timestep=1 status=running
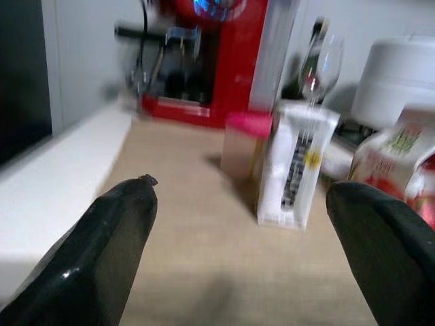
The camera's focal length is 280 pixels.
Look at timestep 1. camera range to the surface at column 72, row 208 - 215mm
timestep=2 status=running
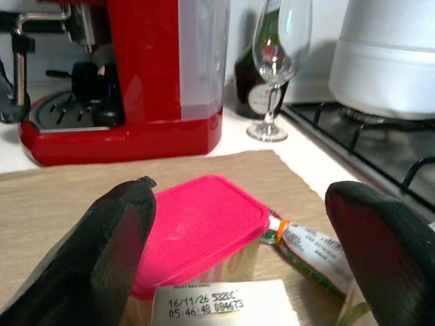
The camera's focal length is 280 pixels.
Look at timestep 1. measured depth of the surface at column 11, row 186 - 230mm
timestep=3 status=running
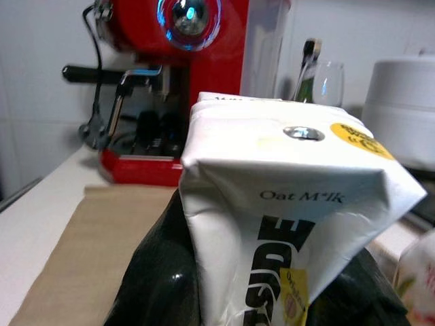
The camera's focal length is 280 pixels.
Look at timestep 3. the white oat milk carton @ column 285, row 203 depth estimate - 56mm
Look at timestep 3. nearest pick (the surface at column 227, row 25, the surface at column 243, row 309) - The surface at column 243, row 309
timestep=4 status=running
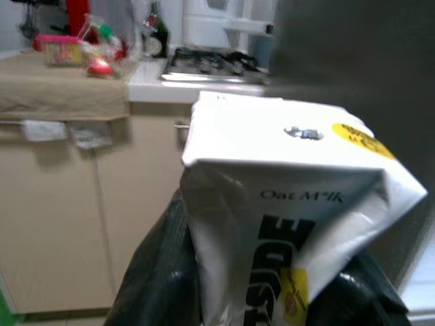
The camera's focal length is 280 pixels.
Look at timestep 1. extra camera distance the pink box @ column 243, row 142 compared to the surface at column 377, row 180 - 48mm
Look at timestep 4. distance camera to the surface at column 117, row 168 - 643mm
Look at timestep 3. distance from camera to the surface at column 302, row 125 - 65mm
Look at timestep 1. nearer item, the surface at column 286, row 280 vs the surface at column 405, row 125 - The surface at column 286, row 280
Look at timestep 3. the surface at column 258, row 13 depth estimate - 357mm
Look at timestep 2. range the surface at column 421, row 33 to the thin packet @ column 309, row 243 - 321mm
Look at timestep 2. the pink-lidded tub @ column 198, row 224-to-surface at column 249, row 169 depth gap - 184mm
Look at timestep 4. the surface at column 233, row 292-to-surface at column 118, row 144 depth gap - 548mm
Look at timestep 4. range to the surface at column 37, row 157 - 602mm
